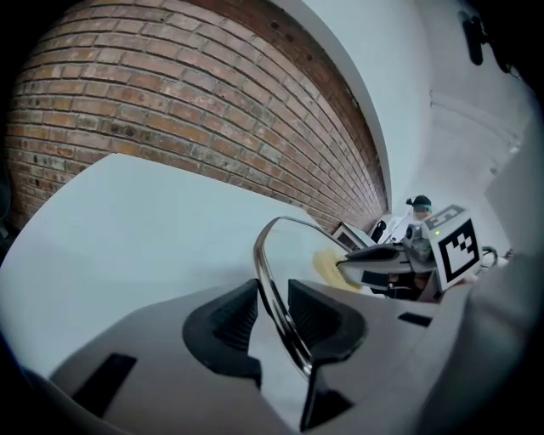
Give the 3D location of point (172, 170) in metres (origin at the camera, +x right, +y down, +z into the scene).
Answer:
(-0.285, -0.137, 0.306)

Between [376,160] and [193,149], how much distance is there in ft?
4.732

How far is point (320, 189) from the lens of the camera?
847 millimetres

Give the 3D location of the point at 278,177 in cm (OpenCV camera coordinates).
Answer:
(3.3, -20.9, 64.3)

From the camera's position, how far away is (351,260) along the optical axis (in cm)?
16.9

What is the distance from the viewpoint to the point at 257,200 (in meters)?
0.462

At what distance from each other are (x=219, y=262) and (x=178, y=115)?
1.600 ft

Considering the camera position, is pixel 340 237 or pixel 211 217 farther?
pixel 340 237

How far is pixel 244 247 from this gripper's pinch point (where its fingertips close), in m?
0.133

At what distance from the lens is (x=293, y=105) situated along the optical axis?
44.3 cm

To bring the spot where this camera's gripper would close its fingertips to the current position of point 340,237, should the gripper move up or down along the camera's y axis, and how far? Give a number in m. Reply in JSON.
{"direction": "down", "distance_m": 0.176}

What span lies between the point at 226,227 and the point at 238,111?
0.430 metres

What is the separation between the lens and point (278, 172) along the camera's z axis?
2.047 feet

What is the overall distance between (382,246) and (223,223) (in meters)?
0.291

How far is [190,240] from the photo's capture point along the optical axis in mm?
174

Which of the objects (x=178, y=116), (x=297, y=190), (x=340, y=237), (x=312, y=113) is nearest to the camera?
(x=178, y=116)

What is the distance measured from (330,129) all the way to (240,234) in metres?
0.722

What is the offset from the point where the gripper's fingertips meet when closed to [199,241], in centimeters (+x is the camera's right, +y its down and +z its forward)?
(-12.0, -1.6, 7.2)

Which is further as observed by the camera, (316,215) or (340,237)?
(340,237)

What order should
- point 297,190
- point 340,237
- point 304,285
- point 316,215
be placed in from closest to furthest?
1. point 304,285
2. point 297,190
3. point 316,215
4. point 340,237

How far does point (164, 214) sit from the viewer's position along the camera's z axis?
17.9 cm

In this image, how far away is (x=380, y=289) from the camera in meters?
0.121

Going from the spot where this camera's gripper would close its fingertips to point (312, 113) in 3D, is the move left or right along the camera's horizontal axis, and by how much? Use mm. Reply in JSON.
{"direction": "right", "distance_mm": 182}

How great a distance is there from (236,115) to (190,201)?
37.2 centimetres

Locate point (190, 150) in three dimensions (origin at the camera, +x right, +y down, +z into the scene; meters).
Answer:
(-0.297, -0.246, 0.396)

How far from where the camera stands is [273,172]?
2.015 ft
